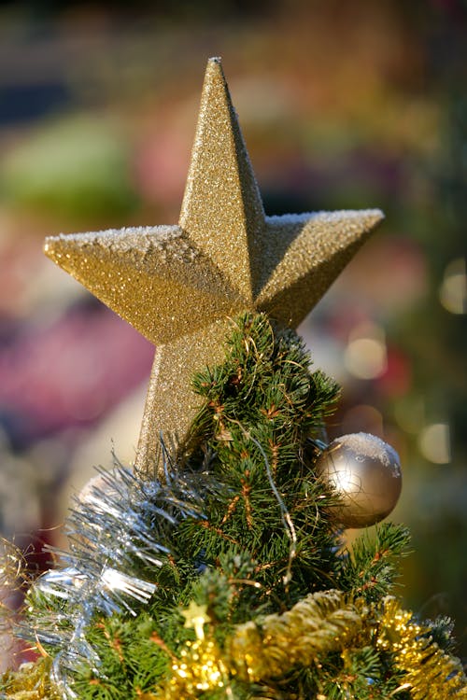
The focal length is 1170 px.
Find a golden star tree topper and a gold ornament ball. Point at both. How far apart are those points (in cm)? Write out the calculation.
Golden star tree topper: at (210, 268), depth ≈ 52.2 cm
Gold ornament ball: at (361, 478), depth ≈ 49.7 cm
Difference across the image ≈ 11.2 cm
Depth difference = 52.2 - 49.7 = 2.5 cm
Distance = √(difference across the image² + depth difference²) = √(11.2² + 2.5²) = 11.5 cm
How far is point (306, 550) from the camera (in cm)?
47.6
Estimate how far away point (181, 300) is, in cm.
51.8
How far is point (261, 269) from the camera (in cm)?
53.3
